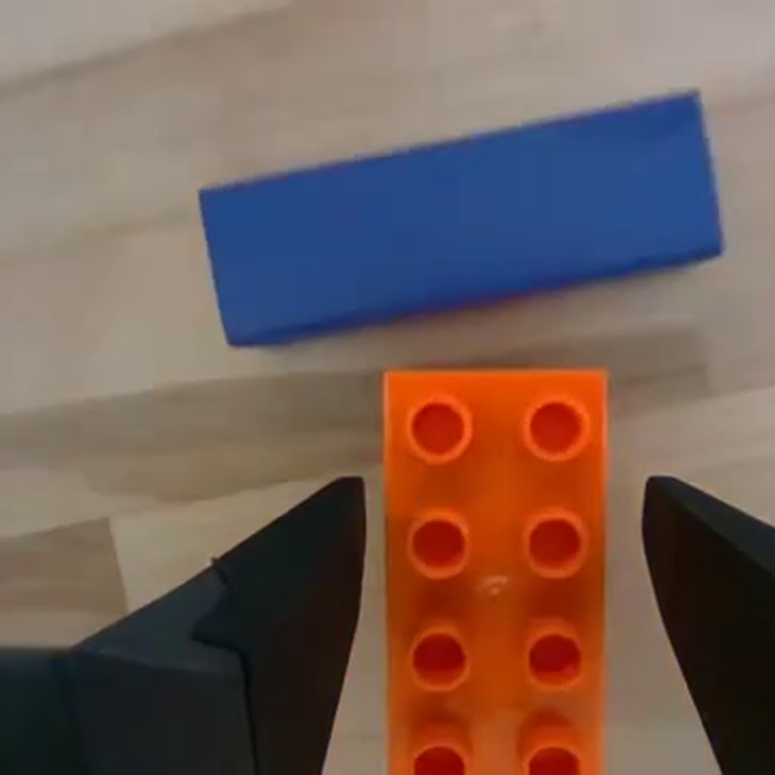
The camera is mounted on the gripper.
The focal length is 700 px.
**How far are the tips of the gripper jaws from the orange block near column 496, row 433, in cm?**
1.4 cm.

